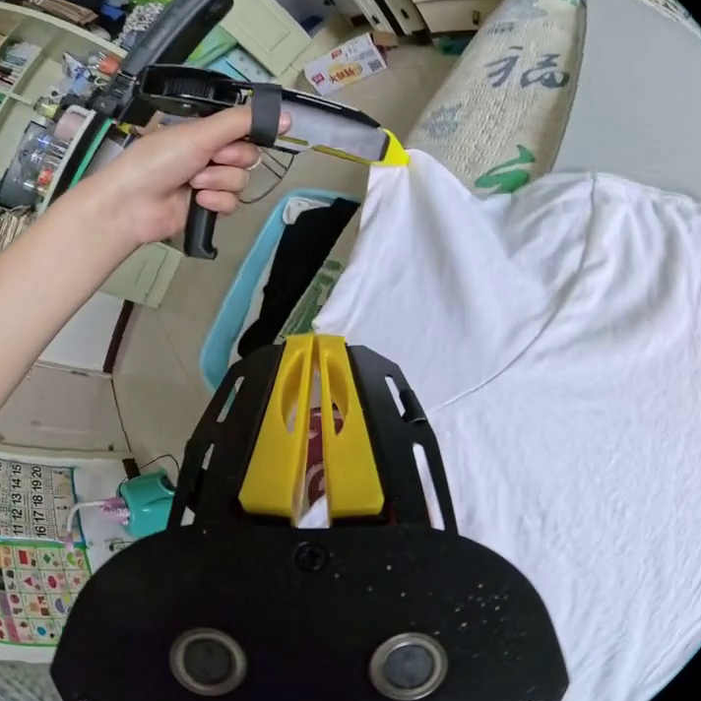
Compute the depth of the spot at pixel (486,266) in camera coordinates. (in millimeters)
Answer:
Approx. 159 mm.
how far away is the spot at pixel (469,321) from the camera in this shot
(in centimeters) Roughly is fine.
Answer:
Approx. 15 cm.
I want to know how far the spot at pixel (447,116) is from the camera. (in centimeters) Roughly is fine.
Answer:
Approx. 21 cm.
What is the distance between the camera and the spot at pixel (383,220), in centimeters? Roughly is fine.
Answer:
Approx. 21 cm.
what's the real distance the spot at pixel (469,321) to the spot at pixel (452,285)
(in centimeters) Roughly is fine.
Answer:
Approx. 3 cm.
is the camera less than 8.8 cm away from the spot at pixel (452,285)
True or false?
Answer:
False.
